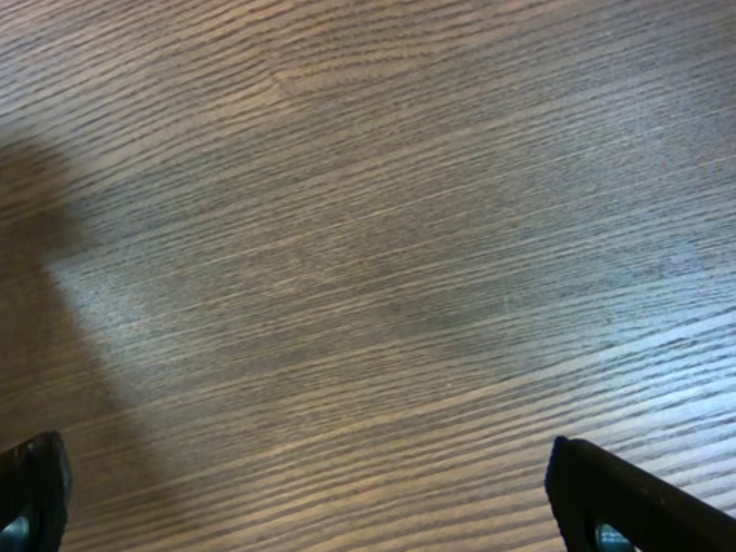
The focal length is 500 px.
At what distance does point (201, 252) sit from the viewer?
0.179m

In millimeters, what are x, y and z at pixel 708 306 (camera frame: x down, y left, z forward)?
(11, -123, 193)

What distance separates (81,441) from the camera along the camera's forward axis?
19.3 centimetres

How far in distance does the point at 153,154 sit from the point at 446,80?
0.105 m

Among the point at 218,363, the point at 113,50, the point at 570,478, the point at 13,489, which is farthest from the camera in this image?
the point at 218,363

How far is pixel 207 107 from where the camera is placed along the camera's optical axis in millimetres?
168

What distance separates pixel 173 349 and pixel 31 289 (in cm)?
5.9

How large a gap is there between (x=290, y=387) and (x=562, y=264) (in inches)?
4.34

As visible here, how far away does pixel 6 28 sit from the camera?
15.9 centimetres

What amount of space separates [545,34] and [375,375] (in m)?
0.132

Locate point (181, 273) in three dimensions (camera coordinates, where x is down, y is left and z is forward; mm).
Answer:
(-1, 70, 180)

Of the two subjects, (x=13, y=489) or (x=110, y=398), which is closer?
(x=13, y=489)

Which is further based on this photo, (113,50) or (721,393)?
(721,393)

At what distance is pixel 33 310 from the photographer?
0.181 m

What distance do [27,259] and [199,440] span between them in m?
0.096

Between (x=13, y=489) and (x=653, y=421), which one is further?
(x=653, y=421)

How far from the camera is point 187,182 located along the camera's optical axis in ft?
0.569

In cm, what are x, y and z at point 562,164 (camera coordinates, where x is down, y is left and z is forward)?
(-3.9, -6.6, 17.9)

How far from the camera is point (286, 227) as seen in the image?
0.179 metres

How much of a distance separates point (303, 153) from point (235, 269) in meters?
0.049

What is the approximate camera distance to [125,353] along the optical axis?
0.186 metres

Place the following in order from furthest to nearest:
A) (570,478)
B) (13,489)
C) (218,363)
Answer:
(218,363) → (570,478) → (13,489)

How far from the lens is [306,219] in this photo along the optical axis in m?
0.178
